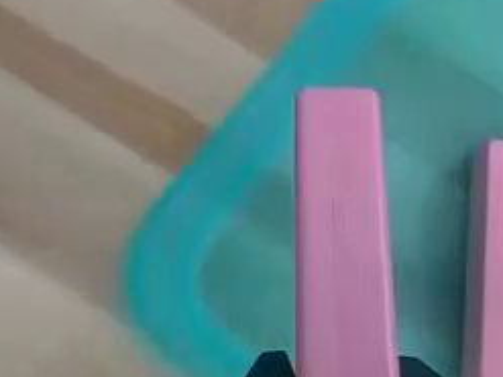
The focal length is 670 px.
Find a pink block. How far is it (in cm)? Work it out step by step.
Pixel: (347, 363)
Endpoints: (299, 329), (394, 328)
Span in the image = sqrt((394 - 299)^2 + (329 - 328)^2) = 95 px
Physical span: about 1.3 cm
Depth = focal length * physical span / span in the image = 670 * 1.3 / 95 = 9.2 cm
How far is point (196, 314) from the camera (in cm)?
19.4
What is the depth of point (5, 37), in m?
0.19
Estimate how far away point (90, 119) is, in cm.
19.2
